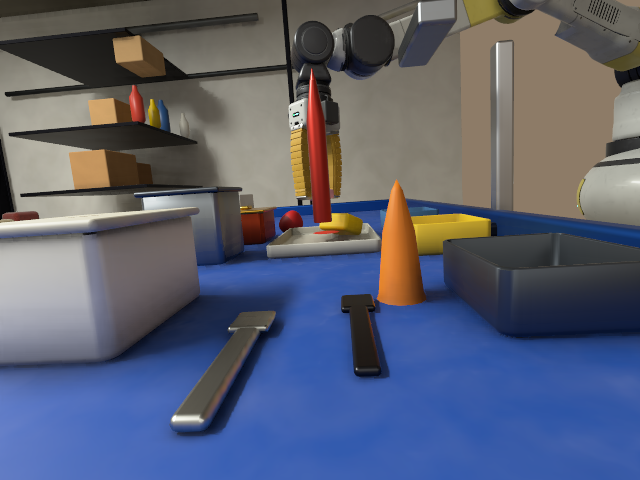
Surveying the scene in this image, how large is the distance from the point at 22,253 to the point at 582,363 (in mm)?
327

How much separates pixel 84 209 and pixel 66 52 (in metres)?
1.747

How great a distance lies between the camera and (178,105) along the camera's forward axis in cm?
370.0

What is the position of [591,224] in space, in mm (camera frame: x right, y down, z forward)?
(288, -16, 366)

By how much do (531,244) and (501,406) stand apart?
22.3cm

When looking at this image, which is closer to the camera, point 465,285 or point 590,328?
point 590,328

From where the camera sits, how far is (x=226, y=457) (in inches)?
5.26

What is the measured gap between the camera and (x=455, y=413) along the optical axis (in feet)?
0.490

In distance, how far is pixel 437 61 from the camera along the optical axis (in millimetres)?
3489

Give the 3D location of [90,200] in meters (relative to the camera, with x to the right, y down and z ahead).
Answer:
(-2.596, -0.447, 3.906)

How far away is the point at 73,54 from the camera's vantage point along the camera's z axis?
283.5 centimetres

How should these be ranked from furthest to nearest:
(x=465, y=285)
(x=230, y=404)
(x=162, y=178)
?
(x=162, y=178) > (x=465, y=285) > (x=230, y=404)

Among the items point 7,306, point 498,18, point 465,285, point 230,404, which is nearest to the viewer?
point 230,404

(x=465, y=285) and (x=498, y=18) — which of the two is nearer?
(x=465, y=285)

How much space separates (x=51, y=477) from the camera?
0.130m

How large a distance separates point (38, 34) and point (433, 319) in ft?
16.825

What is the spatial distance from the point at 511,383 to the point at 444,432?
0.053 metres

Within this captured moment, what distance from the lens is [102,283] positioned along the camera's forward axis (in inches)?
8.56

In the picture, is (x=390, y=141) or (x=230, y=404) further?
(x=390, y=141)

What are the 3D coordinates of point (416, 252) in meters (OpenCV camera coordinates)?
(0.082, 0.011, 0.294)

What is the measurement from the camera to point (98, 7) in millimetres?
3605

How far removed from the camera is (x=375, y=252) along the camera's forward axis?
0.530 m

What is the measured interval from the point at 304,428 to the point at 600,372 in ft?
0.489
